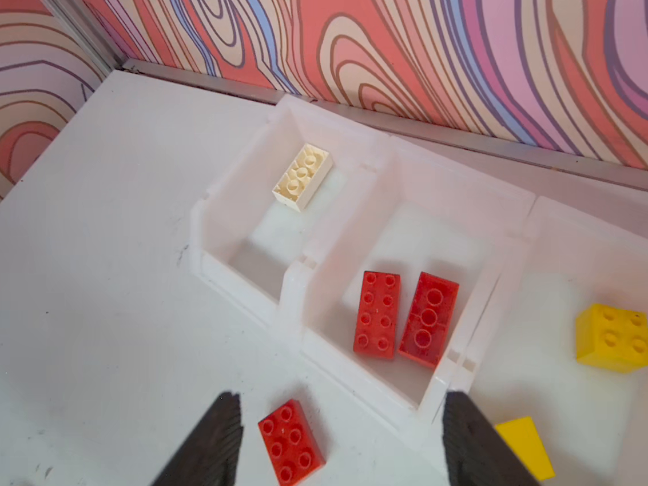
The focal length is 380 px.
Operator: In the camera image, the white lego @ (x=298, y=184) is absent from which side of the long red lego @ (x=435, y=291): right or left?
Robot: right
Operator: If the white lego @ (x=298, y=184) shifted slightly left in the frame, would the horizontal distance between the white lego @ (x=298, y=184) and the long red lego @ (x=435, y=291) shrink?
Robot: no
